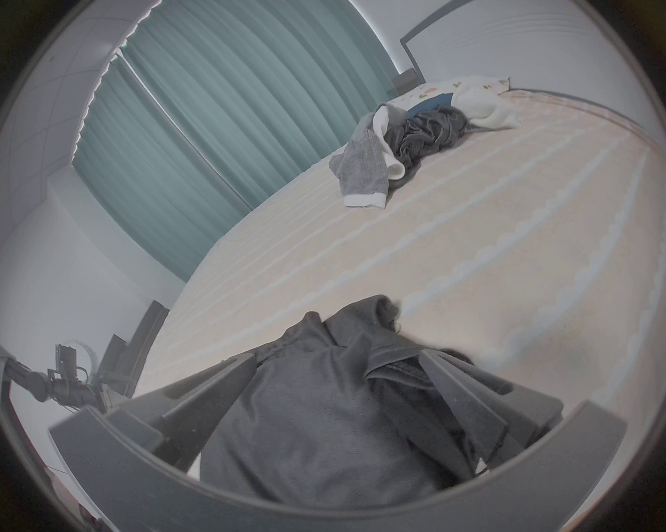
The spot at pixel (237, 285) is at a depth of 422 mm.
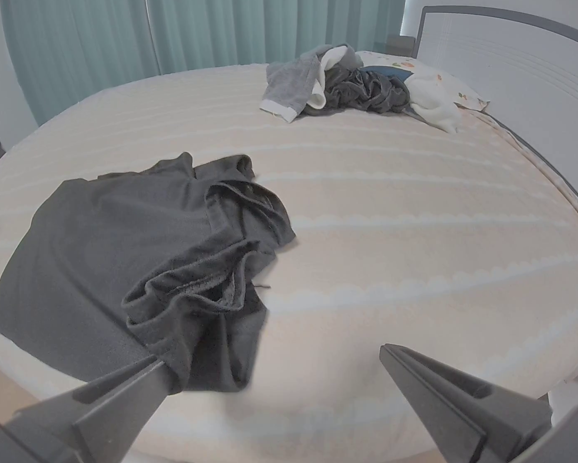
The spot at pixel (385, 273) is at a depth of 161 mm.
